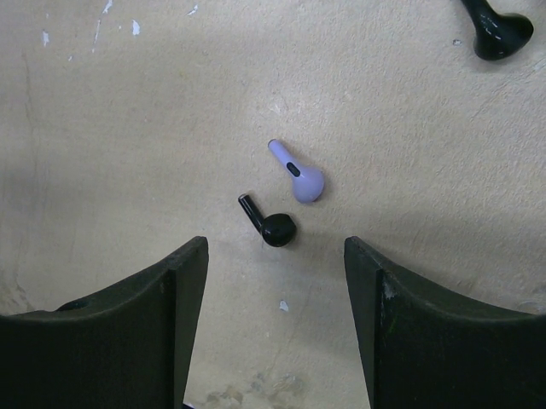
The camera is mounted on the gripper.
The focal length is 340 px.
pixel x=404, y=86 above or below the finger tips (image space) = above
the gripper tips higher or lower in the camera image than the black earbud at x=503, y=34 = lower
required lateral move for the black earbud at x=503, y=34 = right
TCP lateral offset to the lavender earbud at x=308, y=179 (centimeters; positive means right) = 1.4
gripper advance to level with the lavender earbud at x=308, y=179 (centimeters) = 2.1
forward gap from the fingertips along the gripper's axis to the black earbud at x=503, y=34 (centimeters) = 3.0
